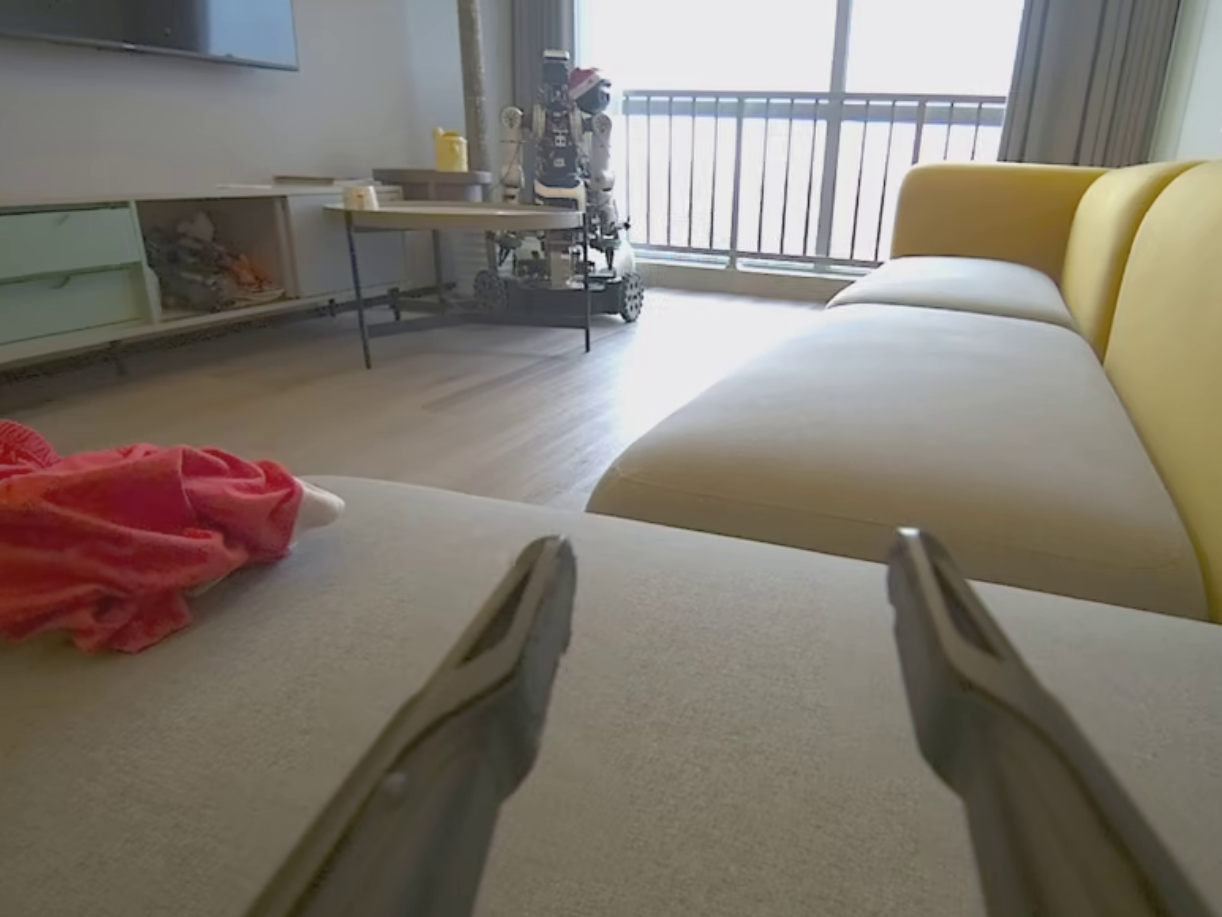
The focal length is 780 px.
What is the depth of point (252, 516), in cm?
43.8
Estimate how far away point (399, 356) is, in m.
2.562
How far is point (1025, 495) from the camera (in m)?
0.706
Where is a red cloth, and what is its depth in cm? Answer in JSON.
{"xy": [40, 543], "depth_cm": 36.0}
